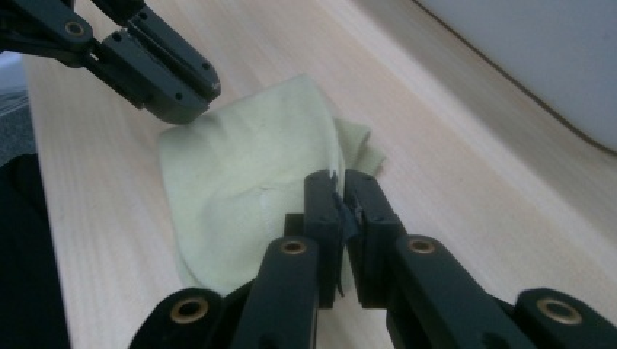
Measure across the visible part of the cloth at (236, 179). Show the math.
True size ≈ 9.4 cm
Opposite edges: (176, 232), (327, 102)
Size in the image = √((327 − 176)² + (232 − 102)²) = 199 px
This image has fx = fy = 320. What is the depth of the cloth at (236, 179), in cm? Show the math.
Depth = focal length × true size / size in the image = 320 × 9.4 / 199 = 15.1 cm
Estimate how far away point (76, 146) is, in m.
0.175
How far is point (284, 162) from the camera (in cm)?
15.1
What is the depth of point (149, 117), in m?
0.180
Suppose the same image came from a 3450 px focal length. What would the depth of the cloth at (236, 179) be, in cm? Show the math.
Depth = focal length × true size / size in the image = 3450 × 9.4 / 199 = 163.0 cm
